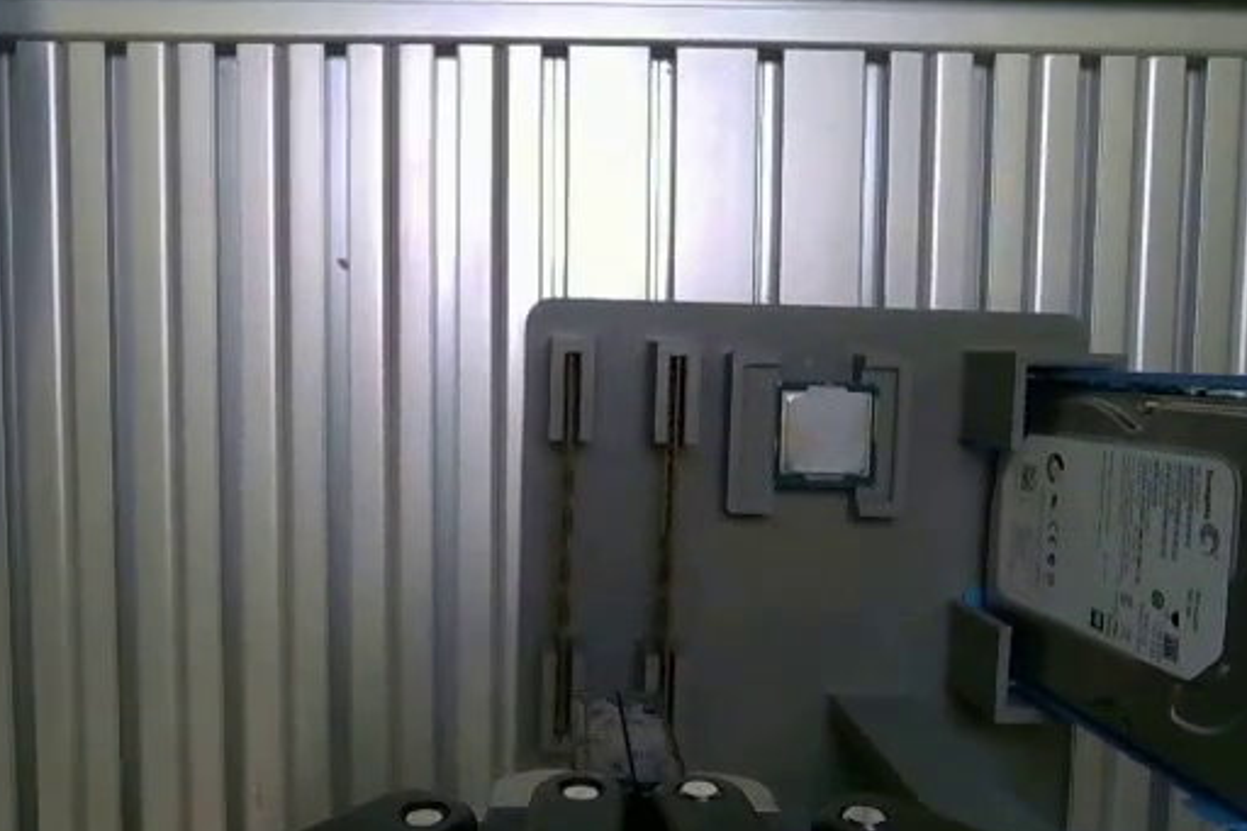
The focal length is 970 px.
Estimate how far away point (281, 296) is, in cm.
35.3
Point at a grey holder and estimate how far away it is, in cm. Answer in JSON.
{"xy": [792, 659], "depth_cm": 35.5}
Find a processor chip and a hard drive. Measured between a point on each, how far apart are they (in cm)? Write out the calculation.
Processor chip: at (821, 434), depth: about 33.9 cm
Hard drive: at (1145, 561), depth: about 26.4 cm
Offset in the image plane: about 7.7 cm
Depth offset = 33.9 - 26.4 = 7.5 cm
Distance = sqrt(offset in the image plane^2 + depth offset^2) = sqrt(7.7^2 + 7.5^2) = 10.7 cm
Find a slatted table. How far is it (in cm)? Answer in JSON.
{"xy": [259, 439], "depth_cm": 35.5}
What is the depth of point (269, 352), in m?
0.353
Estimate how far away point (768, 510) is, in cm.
34.2
